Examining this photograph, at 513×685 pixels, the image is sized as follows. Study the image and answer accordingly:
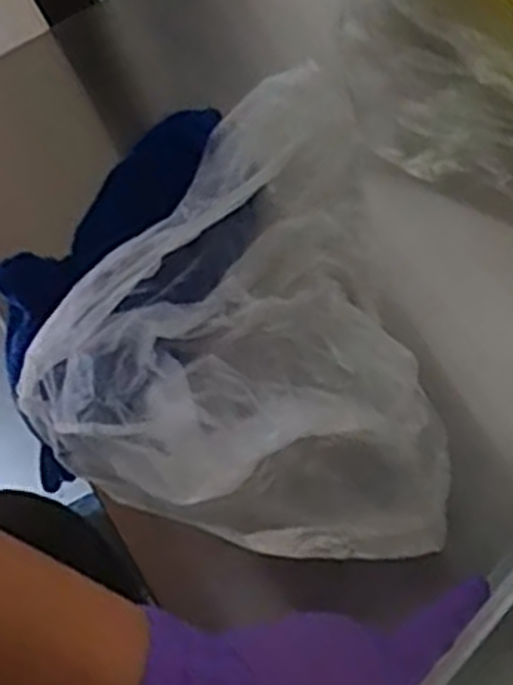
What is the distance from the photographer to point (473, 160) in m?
0.514

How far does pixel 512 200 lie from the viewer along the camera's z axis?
0.509 m

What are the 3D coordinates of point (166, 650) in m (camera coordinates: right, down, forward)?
(-0.032, 0.110, 0.332)

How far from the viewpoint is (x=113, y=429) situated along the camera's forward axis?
1.385ft

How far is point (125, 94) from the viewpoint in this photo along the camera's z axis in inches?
24.56

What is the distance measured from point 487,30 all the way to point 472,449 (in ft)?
0.805

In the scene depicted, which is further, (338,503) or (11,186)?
(11,186)

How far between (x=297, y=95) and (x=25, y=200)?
272 millimetres

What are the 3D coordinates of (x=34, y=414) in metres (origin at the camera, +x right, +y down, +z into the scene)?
(-0.112, 0.036, 0.461)

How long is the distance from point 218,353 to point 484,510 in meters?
0.197

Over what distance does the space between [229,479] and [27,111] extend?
30.8cm

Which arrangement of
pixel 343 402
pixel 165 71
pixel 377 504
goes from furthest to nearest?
pixel 165 71 > pixel 377 504 > pixel 343 402

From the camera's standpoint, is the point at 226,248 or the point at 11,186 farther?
the point at 11,186

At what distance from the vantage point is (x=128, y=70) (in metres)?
0.610

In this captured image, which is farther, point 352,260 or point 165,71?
point 165,71

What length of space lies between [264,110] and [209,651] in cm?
27.5

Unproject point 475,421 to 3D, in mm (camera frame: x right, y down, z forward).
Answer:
(132, 48, 529)

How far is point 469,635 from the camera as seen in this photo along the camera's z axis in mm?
401

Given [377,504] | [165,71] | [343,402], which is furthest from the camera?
[165,71]

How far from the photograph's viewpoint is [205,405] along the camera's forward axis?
447mm

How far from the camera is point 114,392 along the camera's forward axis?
0.428 meters

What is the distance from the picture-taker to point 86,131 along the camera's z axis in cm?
63.5

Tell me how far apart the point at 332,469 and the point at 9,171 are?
1.072 ft
